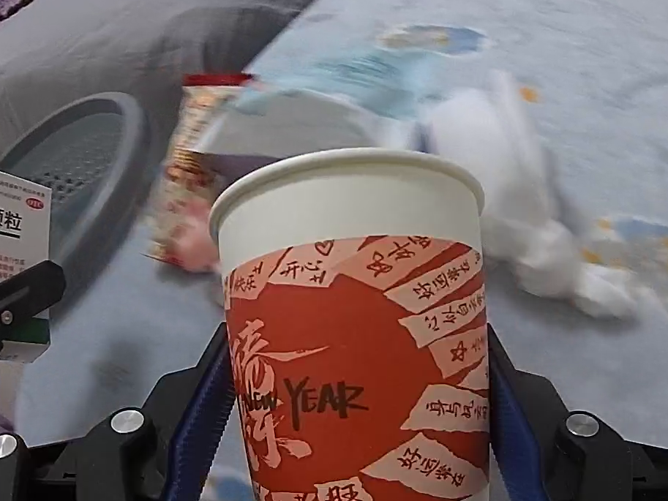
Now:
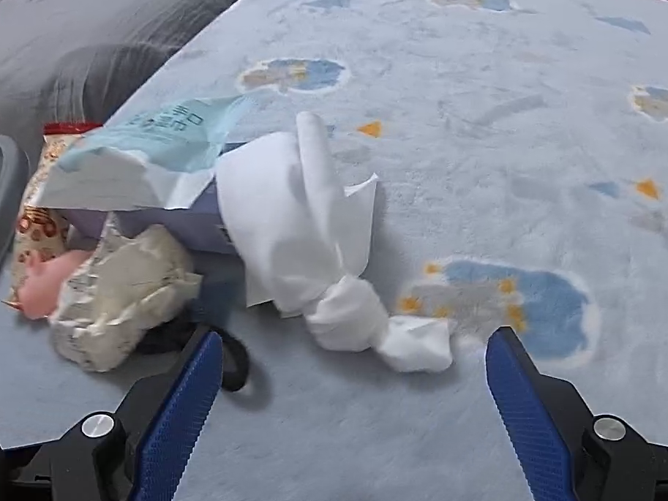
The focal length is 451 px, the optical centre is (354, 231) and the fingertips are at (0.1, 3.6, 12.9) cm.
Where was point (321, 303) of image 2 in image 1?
[532, 247]
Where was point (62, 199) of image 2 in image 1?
[237, 144]
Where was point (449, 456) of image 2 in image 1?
[636, 394]
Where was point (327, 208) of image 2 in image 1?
[537, 159]
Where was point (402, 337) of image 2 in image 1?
[599, 283]
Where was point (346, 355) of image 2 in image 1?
[543, 299]
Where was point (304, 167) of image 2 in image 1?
[511, 120]
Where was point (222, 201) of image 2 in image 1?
[444, 147]
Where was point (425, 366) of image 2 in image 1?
[620, 312]
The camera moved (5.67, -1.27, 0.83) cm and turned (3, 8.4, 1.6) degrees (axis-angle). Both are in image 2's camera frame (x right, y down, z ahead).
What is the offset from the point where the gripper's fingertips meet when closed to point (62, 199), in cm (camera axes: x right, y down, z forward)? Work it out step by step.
Match in image 1: (237, 144)
Lens distortion: too large to triangulate
Estimated depth ≈ 18.9 cm
Right of the camera ≈ -14.5 cm
Down from the camera ≈ -1.6 cm
Offset = (right, down, depth) - fingertips = (-14.5, -1.6, 18.9) - (0.1, 3.6, 12.9) = (-14.6, -5.2, 6.0) cm
If I closed now, would that point be between the fingertips? no
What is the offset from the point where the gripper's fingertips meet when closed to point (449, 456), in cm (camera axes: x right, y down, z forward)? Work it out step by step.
Match in image 1: (636, 394)
Lens distortion: too large to triangulate
Estimated depth ≈ 15.0 cm
Right of the camera ≈ 3.5 cm
Down from the camera ≈ 8.3 cm
Offset = (right, down, depth) - fingertips = (3.5, 8.3, 15.0) - (0.1, 3.6, 12.9) = (3.4, 4.7, 2.1) cm
If I closed now, would that point be between the fingertips? no
